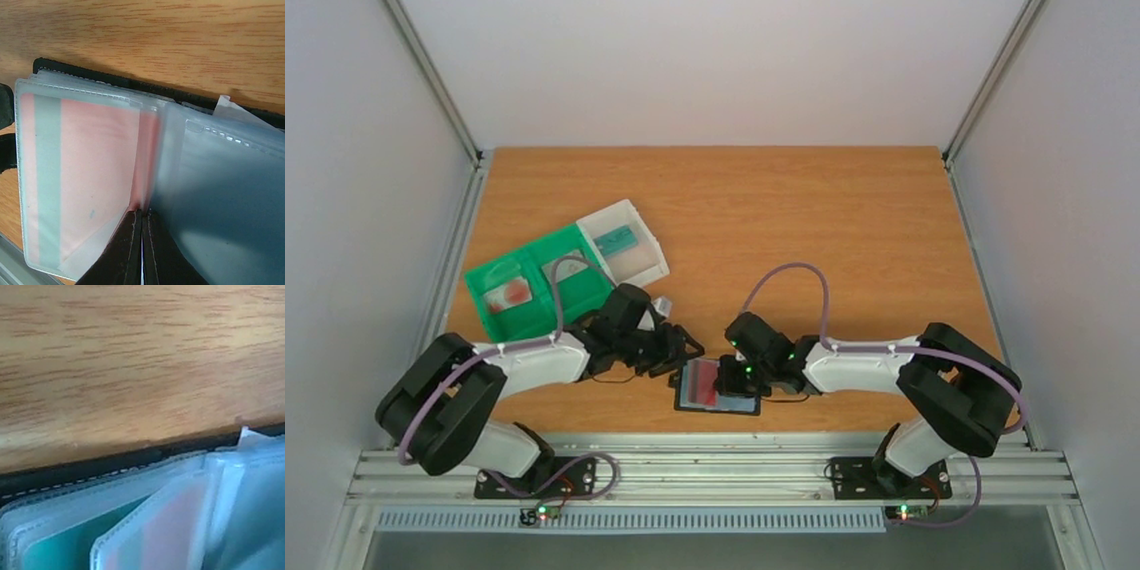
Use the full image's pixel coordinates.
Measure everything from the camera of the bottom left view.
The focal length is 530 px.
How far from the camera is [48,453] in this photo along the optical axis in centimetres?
11.6

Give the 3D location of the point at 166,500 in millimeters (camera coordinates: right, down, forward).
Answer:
(6, 18, 129)

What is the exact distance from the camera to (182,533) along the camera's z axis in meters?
0.139

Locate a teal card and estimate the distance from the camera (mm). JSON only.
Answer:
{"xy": [61, 552], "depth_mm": 110}

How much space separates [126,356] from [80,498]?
0.034 metres

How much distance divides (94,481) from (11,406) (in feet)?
0.085

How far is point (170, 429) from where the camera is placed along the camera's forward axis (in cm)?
14.0

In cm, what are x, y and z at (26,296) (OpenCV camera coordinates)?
(-2.2, -2.5, 10.2)

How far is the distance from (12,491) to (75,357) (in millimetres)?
30

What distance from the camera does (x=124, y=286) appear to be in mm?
117

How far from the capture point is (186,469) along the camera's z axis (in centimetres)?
13.9

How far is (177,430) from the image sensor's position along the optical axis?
0.142m

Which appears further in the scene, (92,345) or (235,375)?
(235,375)

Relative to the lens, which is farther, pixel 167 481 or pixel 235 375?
pixel 235 375

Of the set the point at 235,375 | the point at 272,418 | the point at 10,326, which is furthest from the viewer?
the point at 272,418

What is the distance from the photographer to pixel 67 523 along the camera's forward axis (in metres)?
0.111

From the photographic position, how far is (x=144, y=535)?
0.122 metres

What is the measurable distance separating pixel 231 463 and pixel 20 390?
67mm
